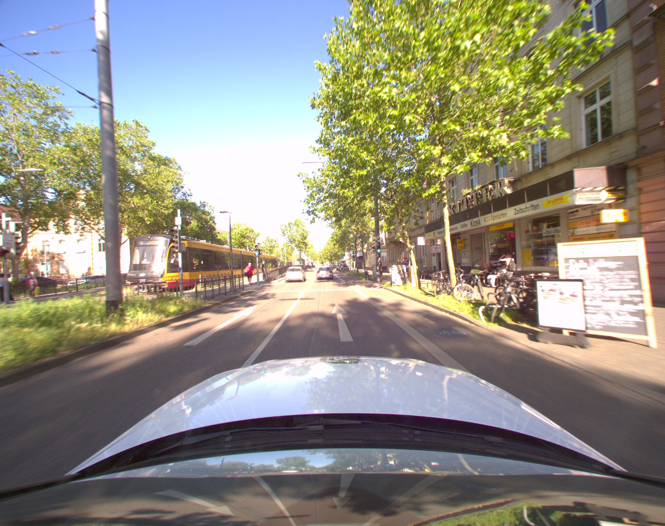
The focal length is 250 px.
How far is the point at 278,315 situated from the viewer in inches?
299

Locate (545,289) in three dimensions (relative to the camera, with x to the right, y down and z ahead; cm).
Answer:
(397, 53, 475)

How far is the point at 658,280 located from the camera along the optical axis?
738cm

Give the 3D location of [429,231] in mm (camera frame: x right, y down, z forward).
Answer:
(7018, -2269, 19020)

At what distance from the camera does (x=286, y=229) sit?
1854 inches

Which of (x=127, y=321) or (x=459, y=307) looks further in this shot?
(x=459, y=307)

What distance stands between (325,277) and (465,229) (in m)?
13.9

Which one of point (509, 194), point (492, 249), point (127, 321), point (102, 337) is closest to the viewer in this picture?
point (102, 337)

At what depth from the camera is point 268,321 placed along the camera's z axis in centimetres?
675

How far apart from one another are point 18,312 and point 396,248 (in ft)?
105

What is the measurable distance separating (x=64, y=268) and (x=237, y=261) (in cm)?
4962

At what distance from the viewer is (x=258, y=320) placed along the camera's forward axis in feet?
22.5

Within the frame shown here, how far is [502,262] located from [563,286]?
35.4ft

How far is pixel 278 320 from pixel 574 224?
12.0m

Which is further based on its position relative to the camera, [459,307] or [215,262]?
[215,262]

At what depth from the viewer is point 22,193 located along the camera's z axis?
26.8 meters

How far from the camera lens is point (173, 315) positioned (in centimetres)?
722

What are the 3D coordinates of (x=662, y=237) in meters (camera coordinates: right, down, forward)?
(9.50, -0.69, 7.27)

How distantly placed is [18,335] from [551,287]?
909 cm

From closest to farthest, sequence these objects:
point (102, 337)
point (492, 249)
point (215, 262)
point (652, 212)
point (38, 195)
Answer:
point (102, 337)
point (652, 212)
point (492, 249)
point (215, 262)
point (38, 195)

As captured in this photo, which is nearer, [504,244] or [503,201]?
[503,201]

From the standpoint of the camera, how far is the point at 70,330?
4.69 metres

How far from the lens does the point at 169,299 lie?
8413 millimetres
